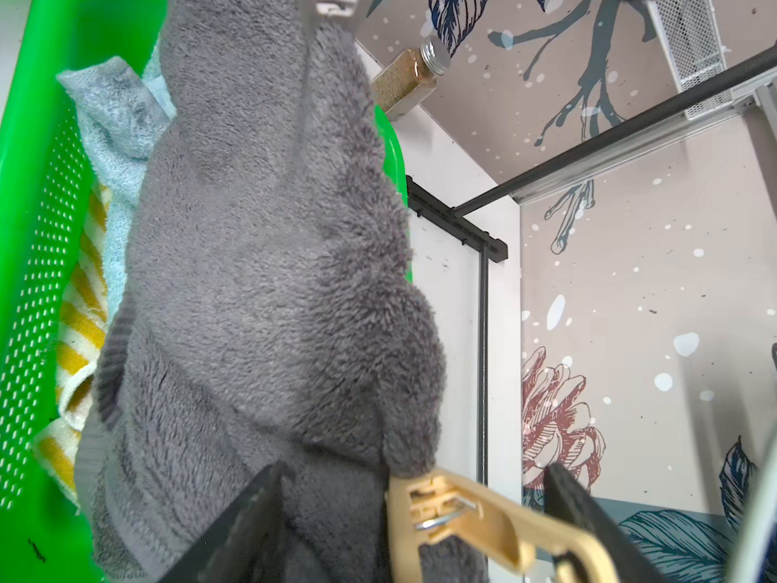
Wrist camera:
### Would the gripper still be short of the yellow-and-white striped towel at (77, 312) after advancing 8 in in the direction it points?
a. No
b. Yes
a. No

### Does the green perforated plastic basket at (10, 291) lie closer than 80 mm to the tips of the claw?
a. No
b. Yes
a. No

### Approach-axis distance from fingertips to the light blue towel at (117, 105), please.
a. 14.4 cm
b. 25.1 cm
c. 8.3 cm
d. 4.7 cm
a. 14.4 cm

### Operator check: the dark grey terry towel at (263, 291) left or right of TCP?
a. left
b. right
a. left

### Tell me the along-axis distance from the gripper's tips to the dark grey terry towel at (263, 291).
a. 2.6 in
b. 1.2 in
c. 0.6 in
b. 1.2 in

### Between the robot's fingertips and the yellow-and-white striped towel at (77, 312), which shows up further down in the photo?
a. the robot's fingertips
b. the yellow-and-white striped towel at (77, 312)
a. the robot's fingertips

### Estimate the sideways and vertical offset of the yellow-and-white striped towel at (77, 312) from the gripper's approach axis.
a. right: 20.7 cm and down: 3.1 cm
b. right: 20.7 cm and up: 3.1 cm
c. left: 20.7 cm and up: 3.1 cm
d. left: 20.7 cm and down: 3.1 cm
d. left: 20.7 cm and down: 3.1 cm

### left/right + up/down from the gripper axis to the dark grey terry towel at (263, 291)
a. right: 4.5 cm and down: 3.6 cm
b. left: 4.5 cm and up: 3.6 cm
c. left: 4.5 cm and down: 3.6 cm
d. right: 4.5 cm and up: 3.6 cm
b. left: 4.5 cm and up: 3.6 cm

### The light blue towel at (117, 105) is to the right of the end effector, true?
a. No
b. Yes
a. No

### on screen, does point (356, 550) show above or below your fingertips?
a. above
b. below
b. below

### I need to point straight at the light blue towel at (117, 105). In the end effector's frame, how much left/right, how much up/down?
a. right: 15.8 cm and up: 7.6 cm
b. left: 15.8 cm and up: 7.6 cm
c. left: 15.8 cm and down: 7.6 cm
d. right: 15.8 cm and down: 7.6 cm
b. left: 15.8 cm and up: 7.6 cm

